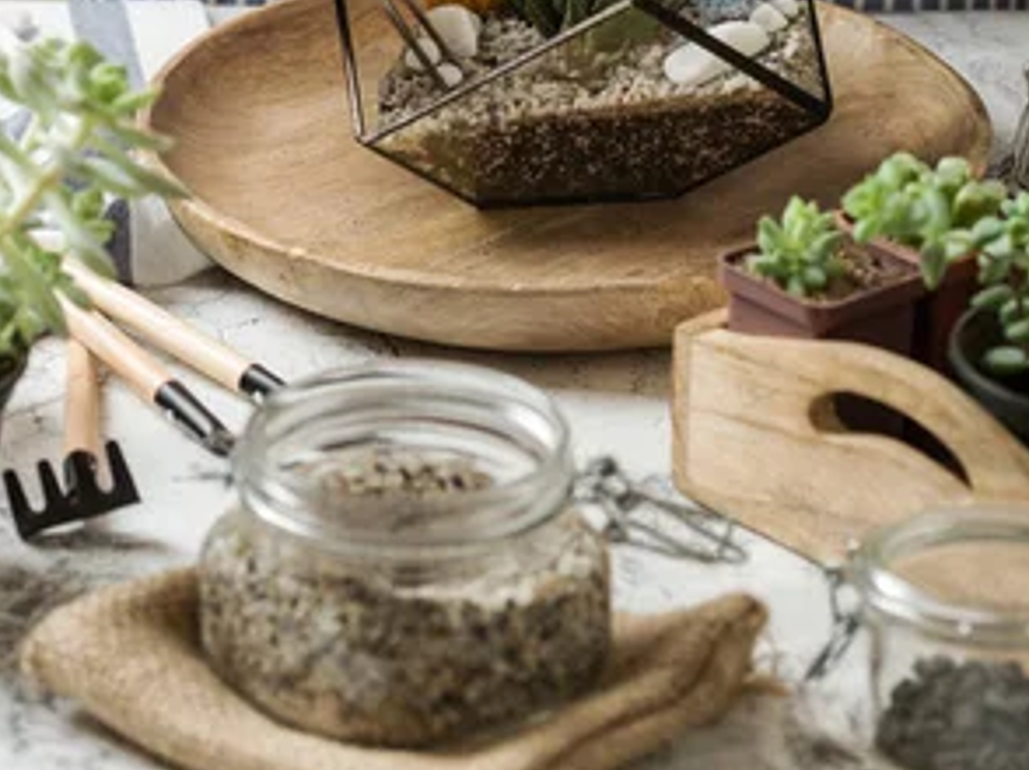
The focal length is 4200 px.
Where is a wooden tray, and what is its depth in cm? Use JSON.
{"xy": [512, 257], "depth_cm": 167.5}
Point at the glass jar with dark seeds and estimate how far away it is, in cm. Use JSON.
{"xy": [407, 558], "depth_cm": 134.3}
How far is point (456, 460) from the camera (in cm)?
141.2
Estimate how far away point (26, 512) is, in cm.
149.4
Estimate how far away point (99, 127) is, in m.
1.431
